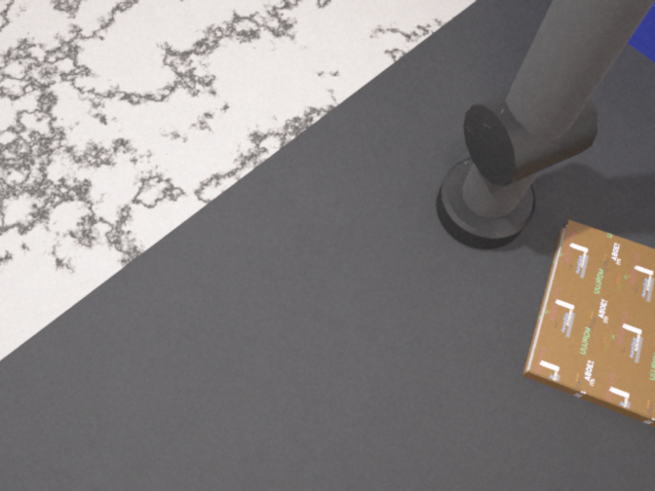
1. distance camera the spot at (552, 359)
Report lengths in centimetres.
57.5
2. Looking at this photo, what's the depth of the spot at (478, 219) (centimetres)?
60.9
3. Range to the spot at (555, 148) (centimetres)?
49.5
